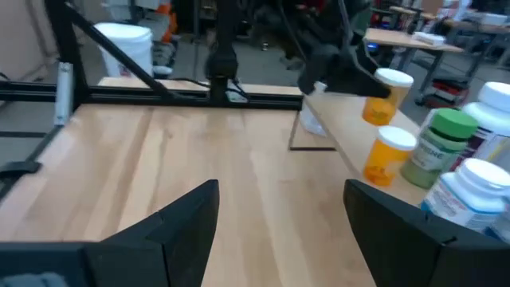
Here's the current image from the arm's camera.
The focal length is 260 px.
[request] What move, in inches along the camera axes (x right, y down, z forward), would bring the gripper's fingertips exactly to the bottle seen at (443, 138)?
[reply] (8.2, -1.1, 7.4)
